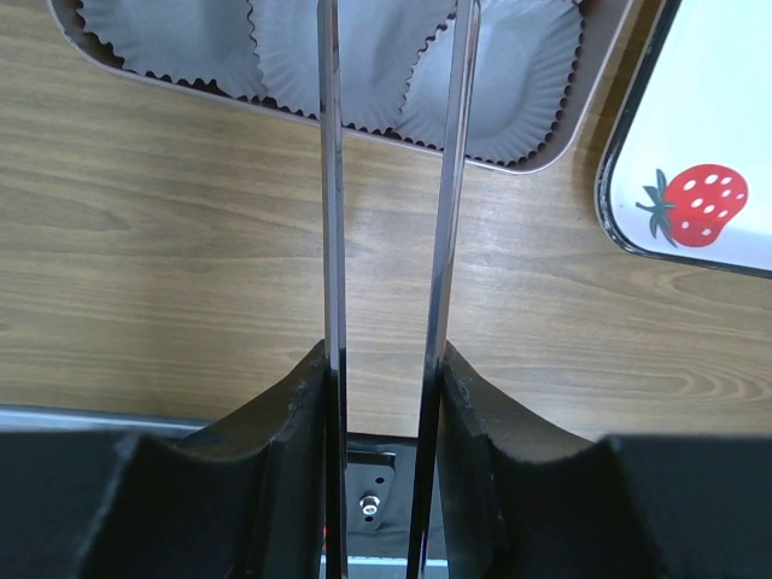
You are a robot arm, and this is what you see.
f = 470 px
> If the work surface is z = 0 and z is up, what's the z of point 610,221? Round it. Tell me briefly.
It's 2 cm up.
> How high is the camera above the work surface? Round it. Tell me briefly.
The camera is at 23 cm.
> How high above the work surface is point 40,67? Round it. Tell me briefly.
It's 0 cm up.
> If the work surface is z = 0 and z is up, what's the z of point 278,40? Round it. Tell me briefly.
Its height is 3 cm.
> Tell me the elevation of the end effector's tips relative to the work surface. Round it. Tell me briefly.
I'd estimate 11 cm.
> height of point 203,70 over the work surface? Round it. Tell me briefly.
Its height is 3 cm.
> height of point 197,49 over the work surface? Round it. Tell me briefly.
Its height is 3 cm.
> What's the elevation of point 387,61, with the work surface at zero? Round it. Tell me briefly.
Its height is 3 cm.
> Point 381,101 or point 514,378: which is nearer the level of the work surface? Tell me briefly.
Point 514,378 is lower.
